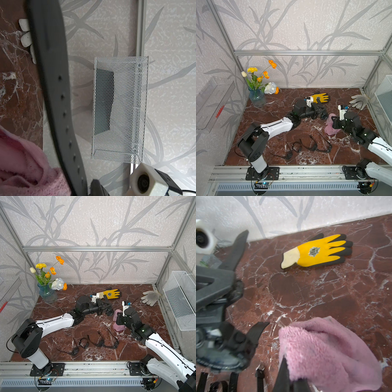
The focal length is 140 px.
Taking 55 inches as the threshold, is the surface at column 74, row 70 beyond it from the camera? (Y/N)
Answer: N
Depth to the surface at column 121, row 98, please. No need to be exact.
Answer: approx. 23 inches
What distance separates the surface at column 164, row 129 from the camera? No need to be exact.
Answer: approx. 24 inches
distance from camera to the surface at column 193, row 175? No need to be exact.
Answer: approx. 24 inches
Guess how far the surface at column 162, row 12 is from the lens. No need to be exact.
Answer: approx. 23 inches
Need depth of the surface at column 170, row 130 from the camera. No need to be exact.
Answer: approx. 24 inches
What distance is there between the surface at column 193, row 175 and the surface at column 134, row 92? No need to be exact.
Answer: approx. 16 inches
